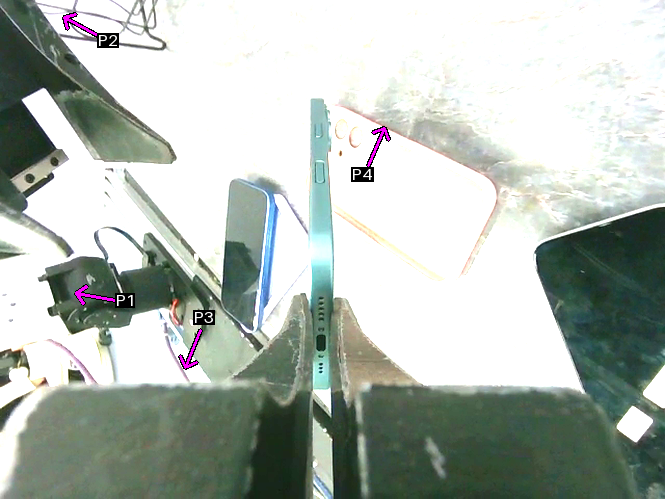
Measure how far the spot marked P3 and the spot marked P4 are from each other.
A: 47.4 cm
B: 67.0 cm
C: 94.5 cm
A: 47.4 cm
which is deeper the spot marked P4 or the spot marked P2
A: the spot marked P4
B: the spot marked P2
B: the spot marked P2
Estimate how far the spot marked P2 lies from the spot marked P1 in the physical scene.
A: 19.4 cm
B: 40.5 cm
B: 40.5 cm
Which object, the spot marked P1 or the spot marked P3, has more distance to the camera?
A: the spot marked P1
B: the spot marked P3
B: the spot marked P3
